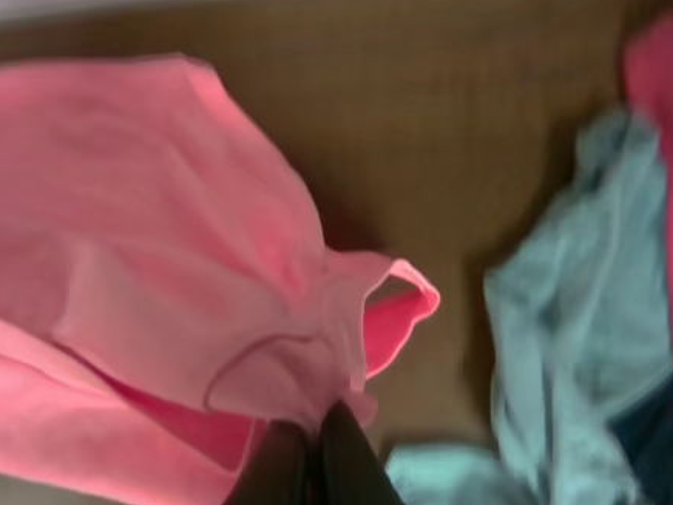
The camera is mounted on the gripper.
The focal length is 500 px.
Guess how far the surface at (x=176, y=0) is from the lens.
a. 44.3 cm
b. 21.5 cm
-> a
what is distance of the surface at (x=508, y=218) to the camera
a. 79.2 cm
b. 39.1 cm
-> b
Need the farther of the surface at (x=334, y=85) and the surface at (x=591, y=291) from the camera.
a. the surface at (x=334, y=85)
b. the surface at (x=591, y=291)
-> a
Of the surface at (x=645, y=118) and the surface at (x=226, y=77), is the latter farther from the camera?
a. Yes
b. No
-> a
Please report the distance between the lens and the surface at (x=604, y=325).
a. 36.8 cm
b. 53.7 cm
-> a
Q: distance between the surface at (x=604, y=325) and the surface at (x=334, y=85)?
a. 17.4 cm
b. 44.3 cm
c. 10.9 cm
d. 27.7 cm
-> d
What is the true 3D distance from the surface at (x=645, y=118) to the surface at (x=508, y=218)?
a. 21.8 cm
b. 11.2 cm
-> b
